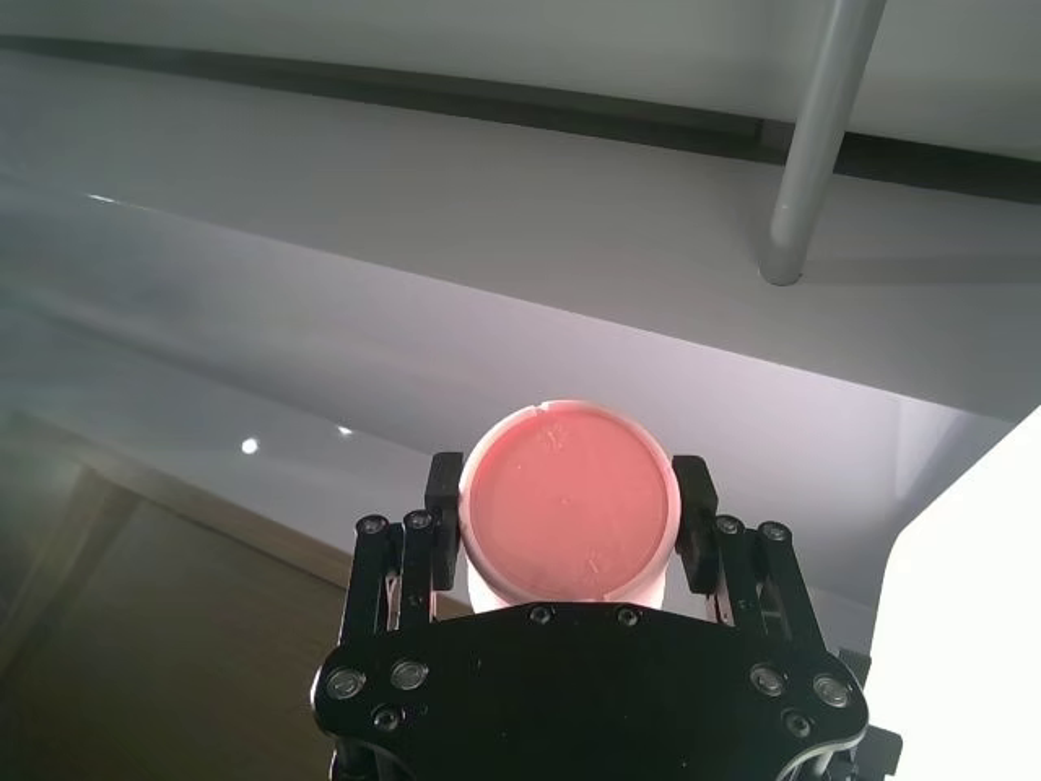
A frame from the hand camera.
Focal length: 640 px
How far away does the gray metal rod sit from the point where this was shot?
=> 57.4 cm
